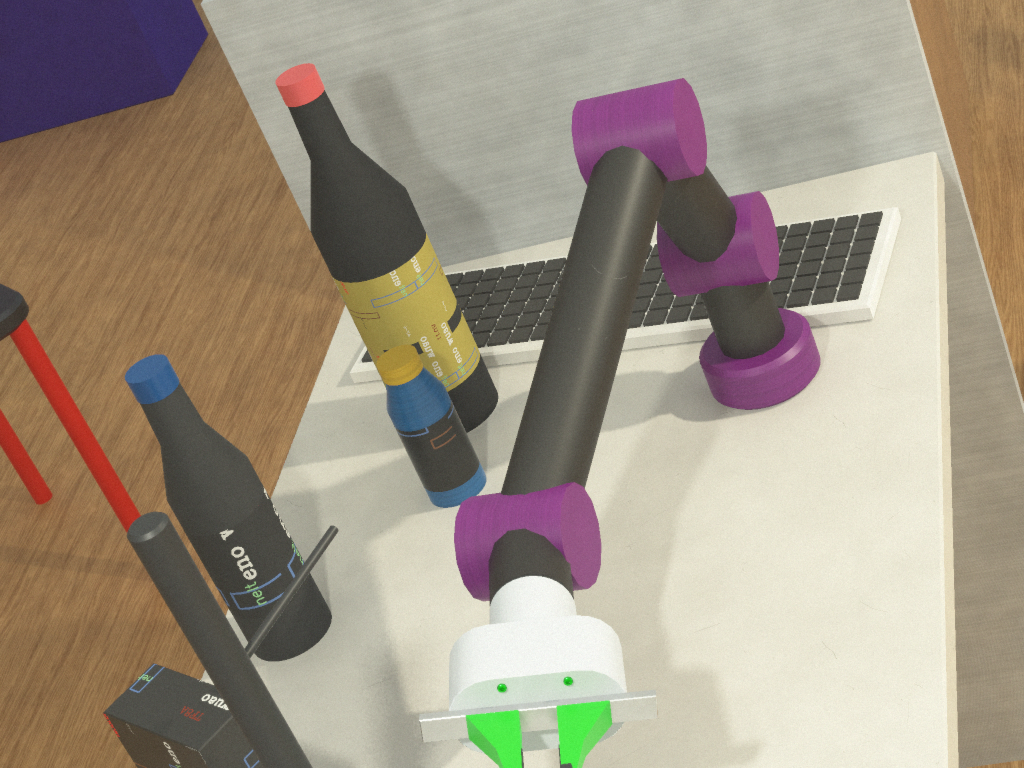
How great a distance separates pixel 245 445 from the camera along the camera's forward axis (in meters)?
3.061

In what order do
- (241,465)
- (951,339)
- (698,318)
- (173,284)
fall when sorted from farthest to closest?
(173,284), (951,339), (698,318), (241,465)

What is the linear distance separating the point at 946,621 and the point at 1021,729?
2.765ft

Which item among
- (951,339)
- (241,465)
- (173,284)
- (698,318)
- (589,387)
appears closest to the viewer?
(589,387)

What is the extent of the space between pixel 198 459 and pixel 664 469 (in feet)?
1.060

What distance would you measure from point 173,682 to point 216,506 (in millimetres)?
219

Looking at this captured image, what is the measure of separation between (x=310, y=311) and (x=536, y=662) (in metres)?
2.293

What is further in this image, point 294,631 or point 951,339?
point 951,339

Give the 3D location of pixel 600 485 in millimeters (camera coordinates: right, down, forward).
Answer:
(62, 71, 1456)

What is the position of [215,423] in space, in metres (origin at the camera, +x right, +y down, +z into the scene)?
(-0.447, 0.060, 3.145)

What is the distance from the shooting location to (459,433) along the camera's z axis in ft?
4.855

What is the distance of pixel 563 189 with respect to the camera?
1.734 m

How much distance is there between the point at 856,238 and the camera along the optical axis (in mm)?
1564

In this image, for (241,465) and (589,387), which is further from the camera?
(241,465)

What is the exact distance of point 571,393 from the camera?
1.227 m

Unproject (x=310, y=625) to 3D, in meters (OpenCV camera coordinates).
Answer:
(-0.137, 0.164, 1.419)

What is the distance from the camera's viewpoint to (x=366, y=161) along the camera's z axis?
1482 mm

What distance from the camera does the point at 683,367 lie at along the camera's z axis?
5.047ft

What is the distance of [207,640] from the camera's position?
0.984 meters

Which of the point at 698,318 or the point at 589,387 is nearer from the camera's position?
the point at 589,387

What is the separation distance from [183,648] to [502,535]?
158.3cm

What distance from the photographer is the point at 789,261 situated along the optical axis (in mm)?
1572

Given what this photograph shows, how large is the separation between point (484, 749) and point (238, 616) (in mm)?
391
